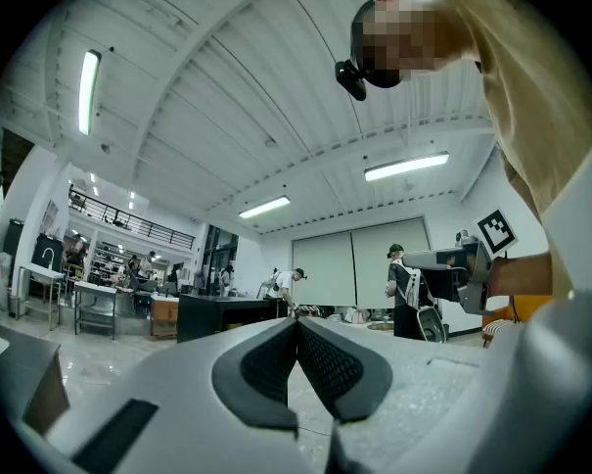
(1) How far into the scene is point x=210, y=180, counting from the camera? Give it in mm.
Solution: That's 2525 millimetres.
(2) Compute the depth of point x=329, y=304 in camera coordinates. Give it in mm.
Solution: Around 3643 millimetres.
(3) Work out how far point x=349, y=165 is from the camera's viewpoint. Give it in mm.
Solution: Depth: 2162 millimetres.
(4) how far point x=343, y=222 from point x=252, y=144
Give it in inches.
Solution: Roughly 112 inches in a straight line.
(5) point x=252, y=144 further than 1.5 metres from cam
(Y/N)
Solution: Y.
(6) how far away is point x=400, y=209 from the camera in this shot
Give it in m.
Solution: Depth: 3.22 metres.
